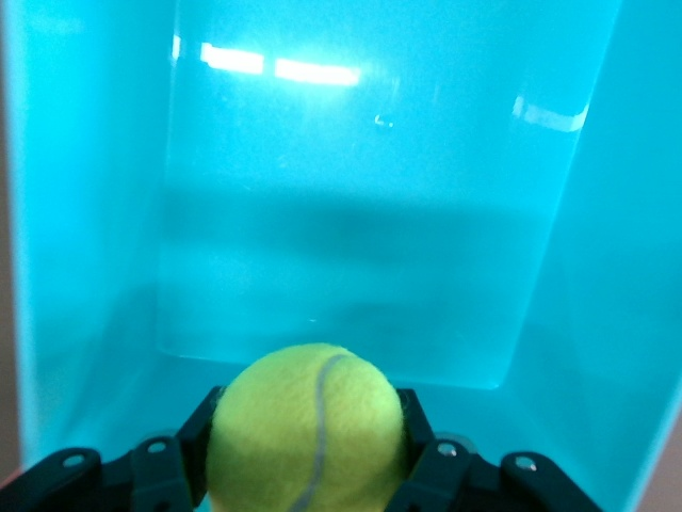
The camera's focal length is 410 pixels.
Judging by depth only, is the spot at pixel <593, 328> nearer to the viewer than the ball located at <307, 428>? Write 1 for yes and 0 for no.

0

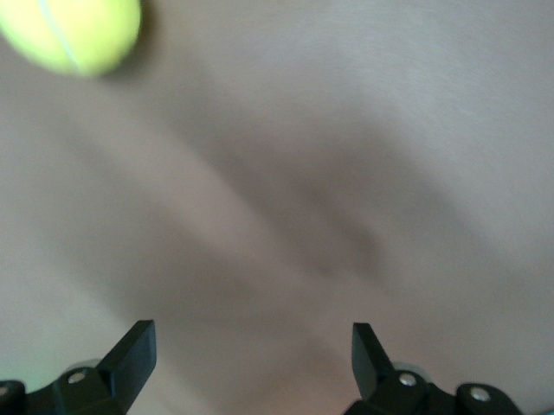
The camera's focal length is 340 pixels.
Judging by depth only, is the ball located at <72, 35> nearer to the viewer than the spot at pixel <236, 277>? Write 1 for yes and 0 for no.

1

